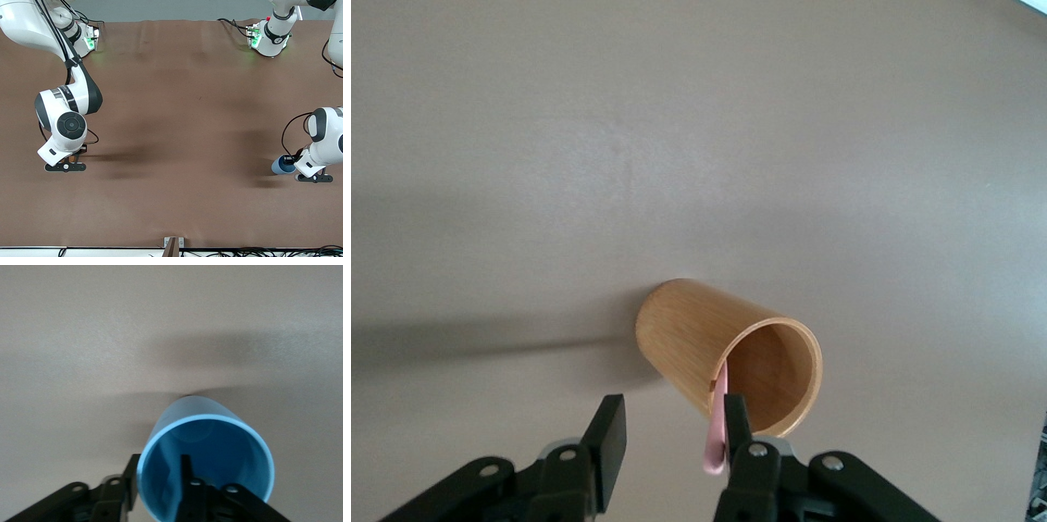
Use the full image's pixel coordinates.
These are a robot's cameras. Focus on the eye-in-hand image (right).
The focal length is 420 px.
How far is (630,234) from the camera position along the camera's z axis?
0.323 meters

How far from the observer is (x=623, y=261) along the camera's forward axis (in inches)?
12.79

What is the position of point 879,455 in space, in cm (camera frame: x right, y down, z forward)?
(21.8, 23.7, 51.4)

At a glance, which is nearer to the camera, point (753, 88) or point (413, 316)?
point (413, 316)

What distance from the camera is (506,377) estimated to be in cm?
30.0

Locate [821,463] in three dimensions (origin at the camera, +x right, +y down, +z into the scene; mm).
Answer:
(31, 52, 108)

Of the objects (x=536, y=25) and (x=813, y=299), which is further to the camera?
(x=813, y=299)

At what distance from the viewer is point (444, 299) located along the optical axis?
274 mm

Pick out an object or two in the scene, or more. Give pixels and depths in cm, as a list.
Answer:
- chopstick [715, 444]: 18.6 cm

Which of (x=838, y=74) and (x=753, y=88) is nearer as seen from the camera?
(x=753, y=88)

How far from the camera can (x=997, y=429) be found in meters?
0.636

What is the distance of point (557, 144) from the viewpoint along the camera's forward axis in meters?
0.289

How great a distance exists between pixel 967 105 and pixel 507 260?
0.507 meters

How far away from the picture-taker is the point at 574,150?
0.965 feet

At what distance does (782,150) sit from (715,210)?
84 millimetres

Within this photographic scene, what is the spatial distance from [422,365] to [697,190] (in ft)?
0.758

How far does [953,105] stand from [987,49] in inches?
3.15

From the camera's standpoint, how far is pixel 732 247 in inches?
14.44
